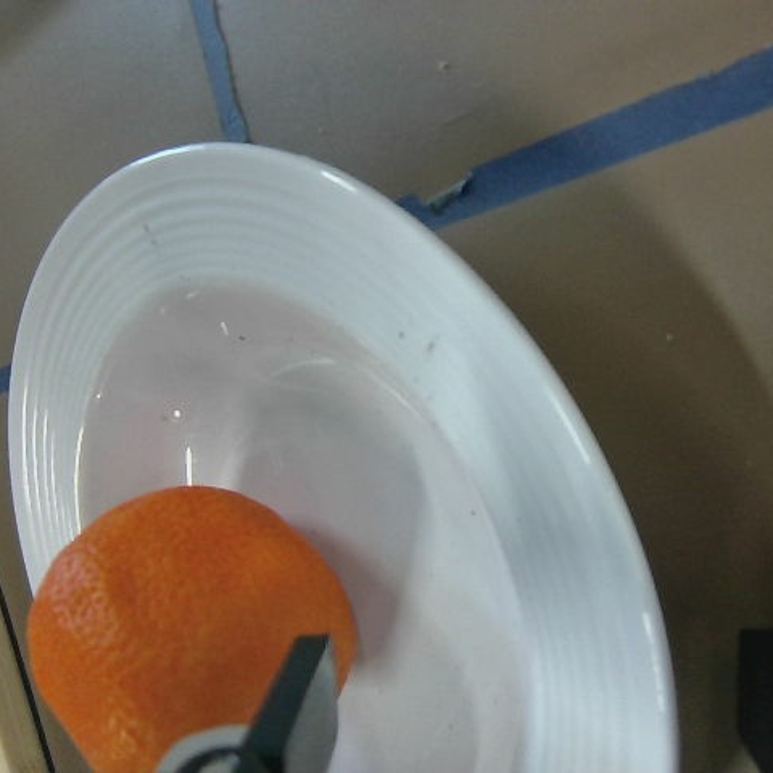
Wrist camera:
Reaching the plate located at x=490, y=419 means the fingers travel 0.9 cm left, 5.4 cm up and 1.6 cm back.
To aim the arm at the orange located at x=186, y=628, jog it 7.7 cm left and 0.3 cm up.
Moving straight along its axis, the tool tip reaches the level of the orange located at x=186, y=628 after 0.7 cm.
